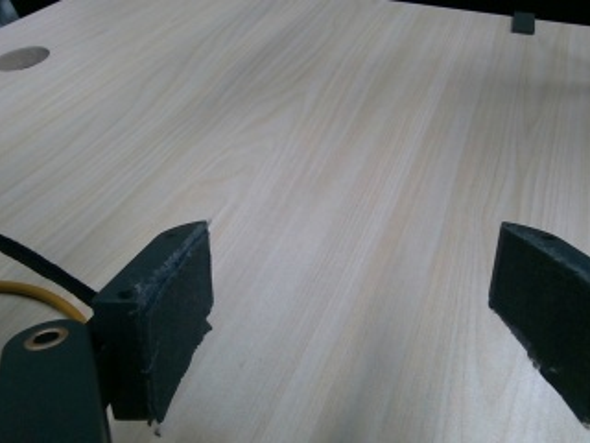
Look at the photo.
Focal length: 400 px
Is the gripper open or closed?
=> It is open.
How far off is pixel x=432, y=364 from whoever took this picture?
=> 0.171 m
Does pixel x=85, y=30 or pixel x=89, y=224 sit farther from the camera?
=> pixel x=85, y=30
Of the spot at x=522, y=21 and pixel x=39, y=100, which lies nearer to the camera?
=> pixel x=39, y=100
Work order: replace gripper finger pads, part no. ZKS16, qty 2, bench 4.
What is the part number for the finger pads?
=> The part number is ZKS16.
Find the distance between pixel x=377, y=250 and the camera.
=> 0.214 m
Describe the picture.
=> Two dark gripper fingers are spread apart above a pale wood-grain tabletop, with a yellow cable at the left and a small dark object near the far edge.
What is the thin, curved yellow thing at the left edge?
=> It looks like a yellow cable.
